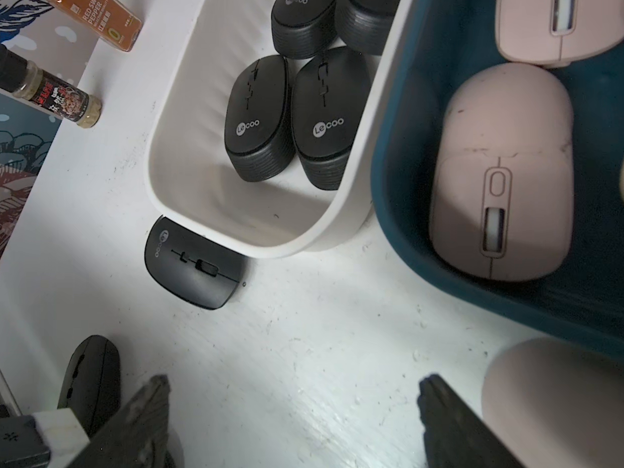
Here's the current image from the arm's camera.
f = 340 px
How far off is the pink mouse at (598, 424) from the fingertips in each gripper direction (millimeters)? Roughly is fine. The pink mouse at (598, 424) is 109 mm right, 34 mm down and 13 mm forward.
